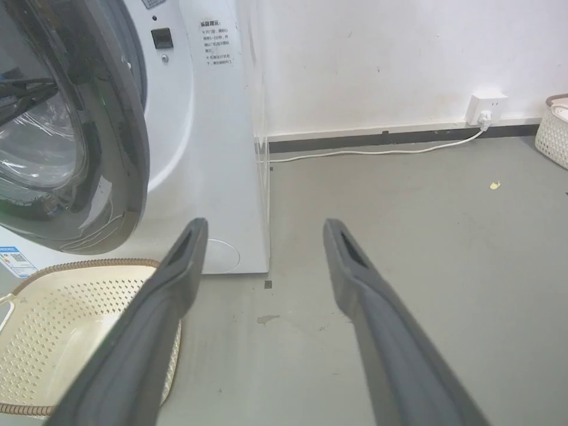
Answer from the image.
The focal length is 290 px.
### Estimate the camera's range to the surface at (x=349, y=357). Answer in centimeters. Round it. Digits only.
52

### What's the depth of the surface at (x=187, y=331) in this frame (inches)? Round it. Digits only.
22

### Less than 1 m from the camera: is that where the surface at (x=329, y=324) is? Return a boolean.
true

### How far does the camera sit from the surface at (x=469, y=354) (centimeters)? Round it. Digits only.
52

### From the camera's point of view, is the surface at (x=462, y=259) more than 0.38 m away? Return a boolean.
true

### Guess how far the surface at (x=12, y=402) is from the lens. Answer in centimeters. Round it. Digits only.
40

